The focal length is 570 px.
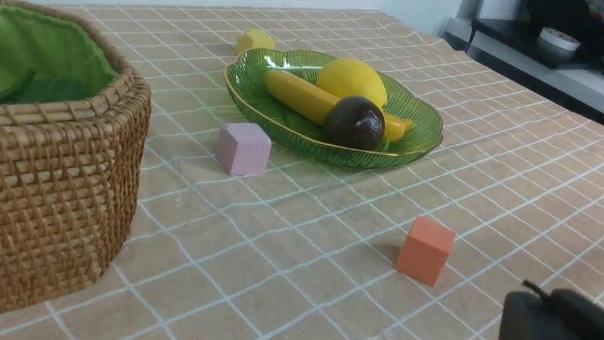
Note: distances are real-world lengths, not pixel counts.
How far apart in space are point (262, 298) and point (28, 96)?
20.0 centimetres

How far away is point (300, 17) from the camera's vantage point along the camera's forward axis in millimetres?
1045

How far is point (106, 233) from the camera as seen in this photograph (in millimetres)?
356

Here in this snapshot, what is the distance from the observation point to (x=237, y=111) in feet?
2.108

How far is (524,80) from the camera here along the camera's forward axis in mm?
1387

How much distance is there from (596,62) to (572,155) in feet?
2.411

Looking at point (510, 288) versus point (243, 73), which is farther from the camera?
point (243, 73)

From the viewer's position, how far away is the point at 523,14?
1.631 m

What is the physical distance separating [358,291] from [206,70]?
394 millimetres

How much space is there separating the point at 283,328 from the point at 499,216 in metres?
0.310

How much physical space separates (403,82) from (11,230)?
678 mm

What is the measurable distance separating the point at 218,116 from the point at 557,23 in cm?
123.2

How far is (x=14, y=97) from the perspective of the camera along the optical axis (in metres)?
0.361

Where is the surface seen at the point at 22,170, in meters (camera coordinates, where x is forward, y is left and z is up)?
(0.289, 0.139, -0.001)

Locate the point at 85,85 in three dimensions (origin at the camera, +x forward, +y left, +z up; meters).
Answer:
(0.381, 0.141, 0.055)

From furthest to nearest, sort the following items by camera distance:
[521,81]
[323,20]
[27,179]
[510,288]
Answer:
[521,81], [323,20], [510,288], [27,179]

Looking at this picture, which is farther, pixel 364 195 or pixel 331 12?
pixel 331 12

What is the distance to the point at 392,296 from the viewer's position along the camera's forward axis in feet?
1.433

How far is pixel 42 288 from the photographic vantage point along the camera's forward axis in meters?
0.340

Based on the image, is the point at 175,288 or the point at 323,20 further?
the point at 323,20

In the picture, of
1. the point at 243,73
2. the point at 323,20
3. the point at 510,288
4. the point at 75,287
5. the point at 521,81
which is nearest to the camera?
the point at 75,287

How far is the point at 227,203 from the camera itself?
479 mm

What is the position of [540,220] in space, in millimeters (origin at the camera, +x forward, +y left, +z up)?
(608, -257, -55)
